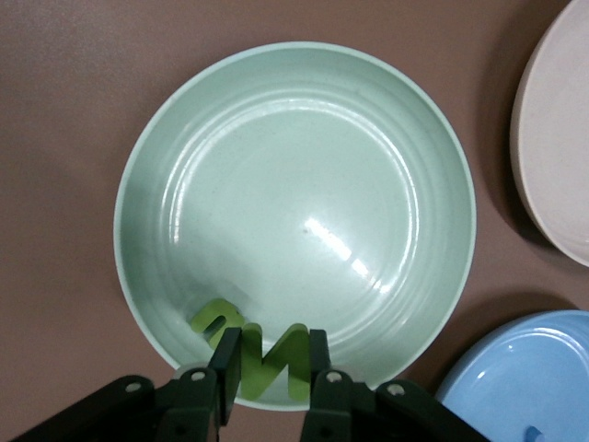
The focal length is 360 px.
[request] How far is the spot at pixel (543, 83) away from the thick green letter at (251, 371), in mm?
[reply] Around 245 mm
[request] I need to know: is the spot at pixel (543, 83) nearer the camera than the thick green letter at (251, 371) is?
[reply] No
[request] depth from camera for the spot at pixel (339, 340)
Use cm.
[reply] Around 22.1 cm
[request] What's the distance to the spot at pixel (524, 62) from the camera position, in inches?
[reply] Around 9.2 in
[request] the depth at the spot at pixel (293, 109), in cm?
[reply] Around 19.9 cm
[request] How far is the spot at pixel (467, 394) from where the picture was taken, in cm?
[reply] Around 24.8 cm
